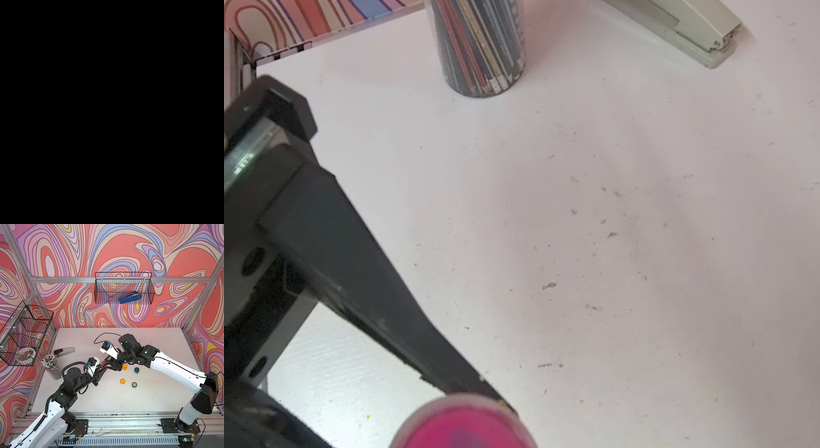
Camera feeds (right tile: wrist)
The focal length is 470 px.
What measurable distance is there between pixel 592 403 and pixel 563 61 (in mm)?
296

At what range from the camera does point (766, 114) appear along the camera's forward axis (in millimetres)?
432

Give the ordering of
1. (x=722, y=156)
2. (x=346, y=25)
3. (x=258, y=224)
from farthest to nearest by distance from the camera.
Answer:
(x=346, y=25) > (x=722, y=156) > (x=258, y=224)

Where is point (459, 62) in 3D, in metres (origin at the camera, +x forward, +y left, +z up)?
(0.426, 0.060, 0.138)

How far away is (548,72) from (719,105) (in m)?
0.155

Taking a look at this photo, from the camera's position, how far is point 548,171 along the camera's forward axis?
420mm

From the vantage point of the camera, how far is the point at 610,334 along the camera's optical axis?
359 millimetres

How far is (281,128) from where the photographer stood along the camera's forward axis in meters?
0.120

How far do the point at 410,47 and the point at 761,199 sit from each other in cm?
35.6

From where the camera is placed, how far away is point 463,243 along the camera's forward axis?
0.394 metres

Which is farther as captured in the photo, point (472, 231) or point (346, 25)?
point (346, 25)

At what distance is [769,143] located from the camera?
0.420 m

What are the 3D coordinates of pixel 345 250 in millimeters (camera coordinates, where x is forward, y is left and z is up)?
(112, 44, -6)

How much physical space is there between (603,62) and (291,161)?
40.0 centimetres

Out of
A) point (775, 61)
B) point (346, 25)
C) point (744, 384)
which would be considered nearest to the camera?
point (744, 384)

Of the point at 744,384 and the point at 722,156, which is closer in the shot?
the point at 744,384

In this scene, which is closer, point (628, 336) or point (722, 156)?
point (628, 336)

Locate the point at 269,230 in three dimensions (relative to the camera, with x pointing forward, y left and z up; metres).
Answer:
(0.106, 0.061, -0.001)

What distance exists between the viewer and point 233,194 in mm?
106

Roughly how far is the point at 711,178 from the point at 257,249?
37.0 centimetres

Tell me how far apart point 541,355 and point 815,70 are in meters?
0.336

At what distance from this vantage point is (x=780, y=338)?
355mm

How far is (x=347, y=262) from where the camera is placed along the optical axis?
11.1 cm
